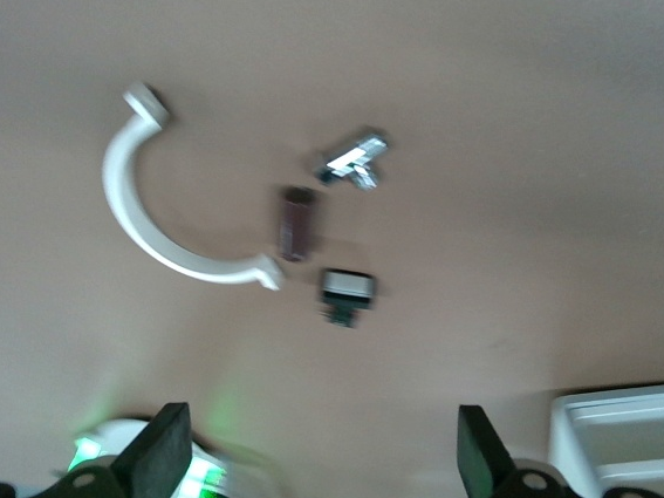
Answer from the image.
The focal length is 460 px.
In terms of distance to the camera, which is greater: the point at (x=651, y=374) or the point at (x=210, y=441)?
The point at (x=210, y=441).
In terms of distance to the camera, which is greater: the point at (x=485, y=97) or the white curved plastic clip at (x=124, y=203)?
The white curved plastic clip at (x=124, y=203).
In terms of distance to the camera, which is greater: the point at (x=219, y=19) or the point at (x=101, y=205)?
The point at (x=101, y=205).
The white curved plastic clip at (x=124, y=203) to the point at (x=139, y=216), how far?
0.021 m.
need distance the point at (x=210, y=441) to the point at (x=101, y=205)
0.370 m.
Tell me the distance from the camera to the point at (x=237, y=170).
0.388 m.
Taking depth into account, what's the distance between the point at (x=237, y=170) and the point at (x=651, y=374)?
0.492 m.
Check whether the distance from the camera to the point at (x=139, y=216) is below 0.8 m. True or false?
True.
